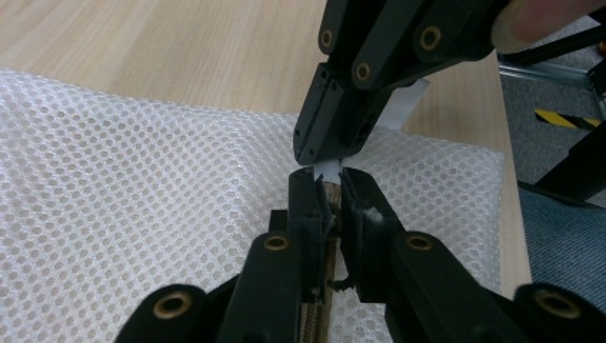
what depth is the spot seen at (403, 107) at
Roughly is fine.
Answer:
About 14 centimetres.
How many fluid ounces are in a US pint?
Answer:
16 fluid ounces
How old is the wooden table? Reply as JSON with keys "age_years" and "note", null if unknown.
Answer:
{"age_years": null, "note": "can't tell the table's age from a photo"}
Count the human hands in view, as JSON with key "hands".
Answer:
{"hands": 1}
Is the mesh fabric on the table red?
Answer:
No, the mesh fabric is white.
